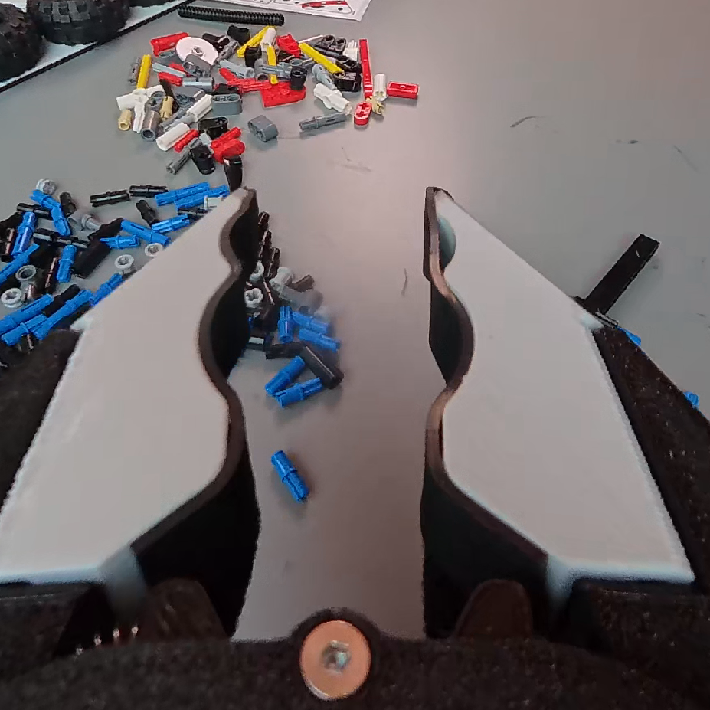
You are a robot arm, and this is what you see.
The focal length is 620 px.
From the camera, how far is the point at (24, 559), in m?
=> Estimated at 0.067 m.
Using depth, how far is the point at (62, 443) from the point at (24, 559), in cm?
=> Straight line: 1.5 cm.
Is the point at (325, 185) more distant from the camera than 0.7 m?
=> no
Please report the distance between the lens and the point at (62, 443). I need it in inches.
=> The point at (62, 443) sits about 3.1 in away.
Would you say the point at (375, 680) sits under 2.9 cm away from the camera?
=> no
